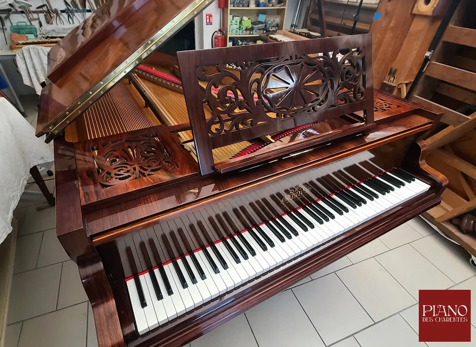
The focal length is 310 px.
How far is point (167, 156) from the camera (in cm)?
90.5
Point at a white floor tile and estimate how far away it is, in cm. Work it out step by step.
Position in the image: (375, 288)
Edge pixels: (346, 267), (402, 308)
Size in pixels = √((402 - 346)² + (308 - 267)²) = 69 px
Real size ≈ 34.5 cm
Distance = focal length × real size / size in pixels = 310 × 34.5 / 69 = 155.0 cm
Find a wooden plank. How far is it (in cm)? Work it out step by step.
Position in the image: (445, 111)
Edge pixels: (413, 97), (464, 122)
Size in pixels = √((464 - 413)² + (122 - 97)²) = 57 px
Real size ≈ 30.2 cm
Distance = focal length × real size / size in pixels = 310 × 30.2 / 57 = 164.2 cm
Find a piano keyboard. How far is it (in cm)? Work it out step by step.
Position in the image: (253, 242)
Edge pixels: (127, 288), (410, 175)
Size in pixels = √((410 - 127)² + (288 - 175)²) = 305 px
Real size ≈ 95.7 cm
Distance = focal length × real size / size in pixels = 310 × 95.7 / 305 = 97.3 cm
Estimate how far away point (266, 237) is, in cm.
101.0
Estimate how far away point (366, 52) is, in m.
0.984
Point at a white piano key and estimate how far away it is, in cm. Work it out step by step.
Position in the image: (137, 308)
Edge pixels: (129, 280), (144, 333)
Size in pixels = √((144 - 129)² + (333 - 280)²) = 55 px
Real size ≈ 14.5 cm
Distance = focal length × real size / size in pixels = 310 × 14.5 / 55 = 81.7 cm
